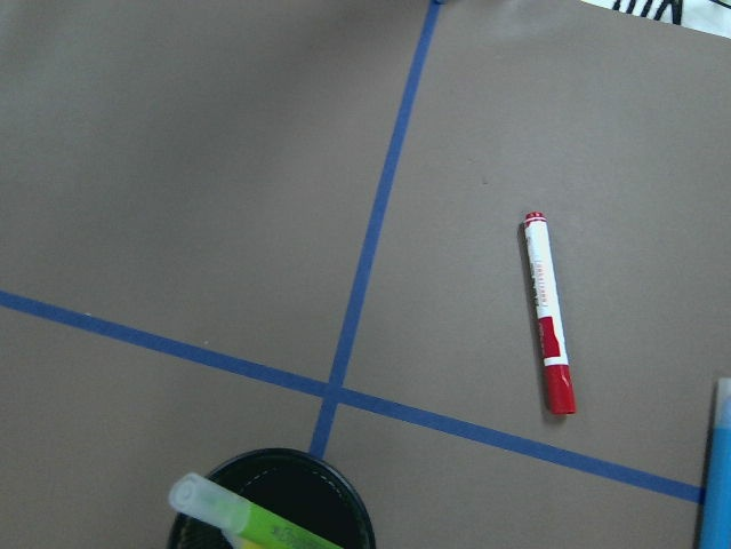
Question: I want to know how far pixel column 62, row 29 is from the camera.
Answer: I'd say 43.5 cm.

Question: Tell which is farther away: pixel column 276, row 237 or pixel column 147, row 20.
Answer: That's pixel column 147, row 20.

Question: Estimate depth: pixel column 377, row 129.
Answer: I'd estimate 41.9 cm.

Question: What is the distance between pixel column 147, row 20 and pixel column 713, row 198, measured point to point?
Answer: About 48.5 cm apart.

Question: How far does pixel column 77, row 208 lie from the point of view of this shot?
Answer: Estimated at 37.6 cm.

